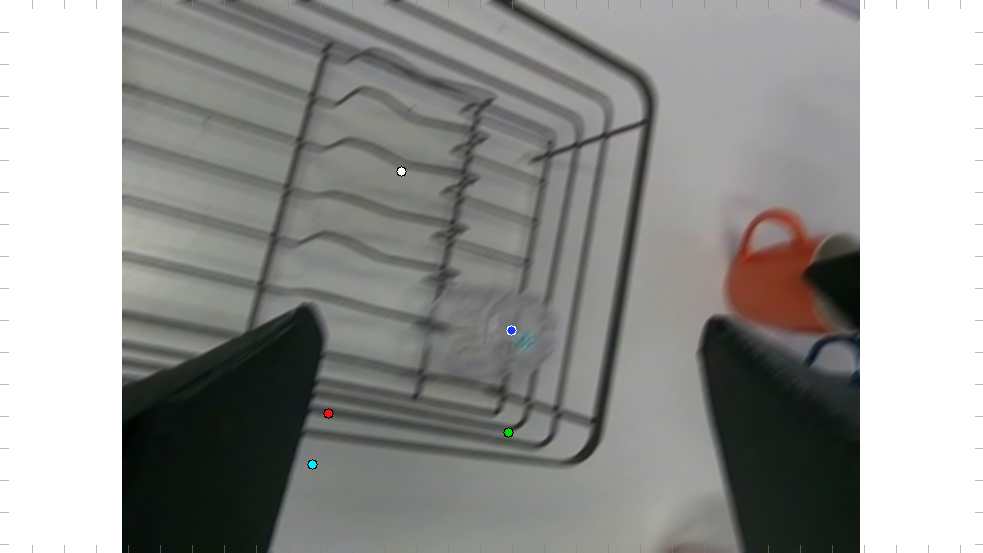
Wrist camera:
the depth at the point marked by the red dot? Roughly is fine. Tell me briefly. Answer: Roughly 440 millimeters.
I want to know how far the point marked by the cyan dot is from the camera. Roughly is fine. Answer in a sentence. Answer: The depth is 434 millimeters.
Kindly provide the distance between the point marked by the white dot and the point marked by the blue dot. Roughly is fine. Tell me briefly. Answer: 146 millimeters
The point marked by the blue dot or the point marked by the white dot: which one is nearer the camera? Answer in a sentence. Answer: That would be the point marked by the blue dot.
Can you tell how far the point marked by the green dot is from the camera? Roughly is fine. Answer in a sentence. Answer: It's roughly 494 millimeters from the lens.
